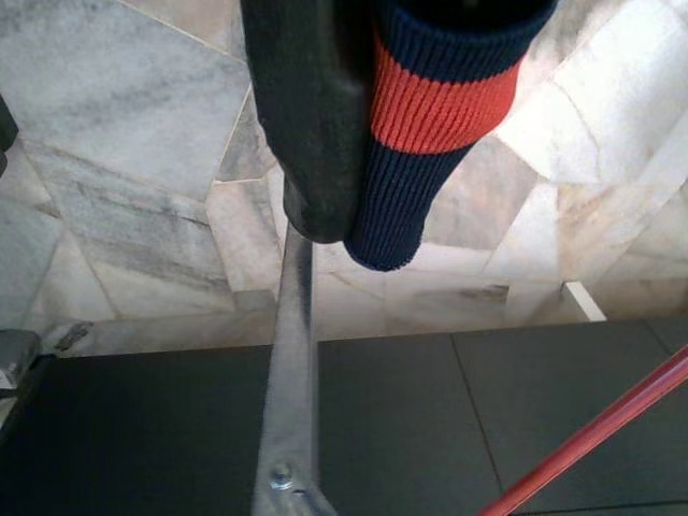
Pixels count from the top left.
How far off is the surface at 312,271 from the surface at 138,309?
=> 38.2 inches
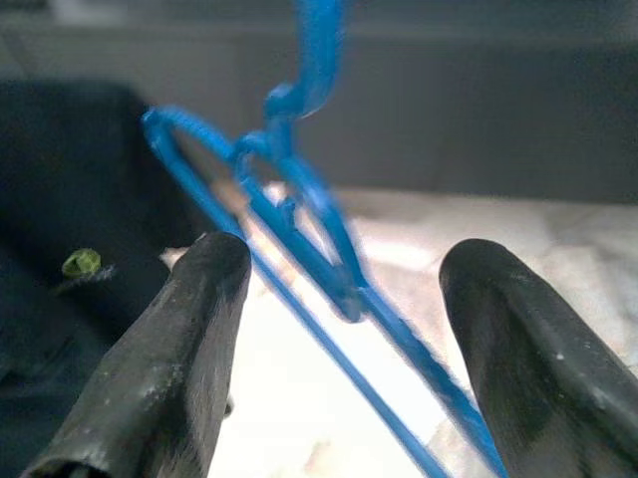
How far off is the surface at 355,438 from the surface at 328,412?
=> 2.7 inches
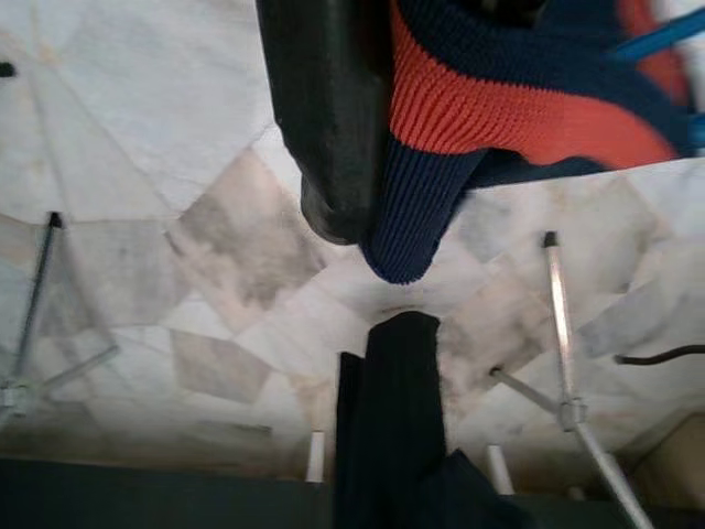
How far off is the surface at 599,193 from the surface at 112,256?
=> 41.6 inches
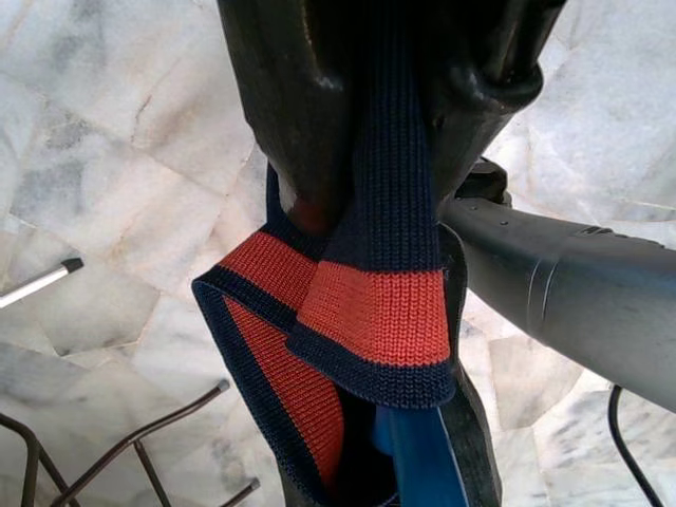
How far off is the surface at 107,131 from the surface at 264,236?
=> 31.7 inches
